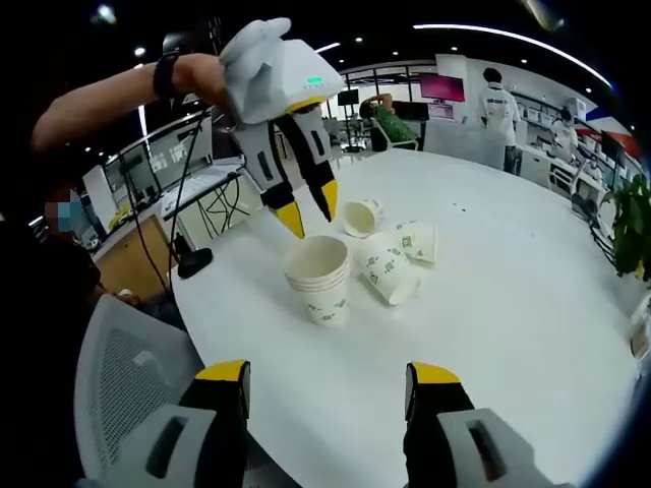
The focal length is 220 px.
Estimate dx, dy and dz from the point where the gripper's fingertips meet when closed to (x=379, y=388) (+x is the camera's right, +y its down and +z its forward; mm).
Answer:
(47, 87, 71)

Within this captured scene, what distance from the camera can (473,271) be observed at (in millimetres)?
298

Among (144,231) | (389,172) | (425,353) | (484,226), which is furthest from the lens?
(144,231)

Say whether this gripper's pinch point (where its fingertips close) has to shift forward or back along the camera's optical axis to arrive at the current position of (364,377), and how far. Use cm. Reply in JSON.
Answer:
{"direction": "forward", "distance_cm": 8.5}

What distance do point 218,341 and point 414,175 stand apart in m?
0.742

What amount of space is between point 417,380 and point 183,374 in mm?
312

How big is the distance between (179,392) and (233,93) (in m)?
0.339

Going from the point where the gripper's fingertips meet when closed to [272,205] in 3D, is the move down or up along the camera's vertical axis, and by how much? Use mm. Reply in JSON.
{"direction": "up", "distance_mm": 105}

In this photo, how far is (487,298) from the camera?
25.2cm

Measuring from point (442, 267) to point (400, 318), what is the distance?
0.128 metres

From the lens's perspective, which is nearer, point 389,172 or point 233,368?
point 233,368

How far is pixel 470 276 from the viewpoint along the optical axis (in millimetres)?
292

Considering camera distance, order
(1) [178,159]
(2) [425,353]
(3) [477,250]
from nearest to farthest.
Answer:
(2) [425,353], (3) [477,250], (1) [178,159]

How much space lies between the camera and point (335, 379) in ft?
0.710

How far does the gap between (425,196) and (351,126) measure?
14.686 feet

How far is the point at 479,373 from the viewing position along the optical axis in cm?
17.7

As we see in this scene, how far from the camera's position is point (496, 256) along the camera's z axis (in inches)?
12.22

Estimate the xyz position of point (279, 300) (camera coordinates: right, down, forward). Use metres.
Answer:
(-0.074, 0.065, 0.326)

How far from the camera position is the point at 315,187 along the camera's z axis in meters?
0.207

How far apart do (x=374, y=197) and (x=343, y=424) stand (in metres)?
0.520

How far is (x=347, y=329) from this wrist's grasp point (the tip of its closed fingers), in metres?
0.145

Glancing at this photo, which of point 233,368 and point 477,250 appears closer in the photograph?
point 233,368

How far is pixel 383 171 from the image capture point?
2.379ft

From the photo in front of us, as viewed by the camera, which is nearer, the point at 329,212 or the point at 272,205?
the point at 272,205

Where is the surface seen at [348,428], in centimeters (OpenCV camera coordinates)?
(2.3, 17.4, 16.9)

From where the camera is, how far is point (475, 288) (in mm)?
273

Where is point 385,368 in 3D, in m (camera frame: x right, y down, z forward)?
(0.067, 0.125, 0.216)
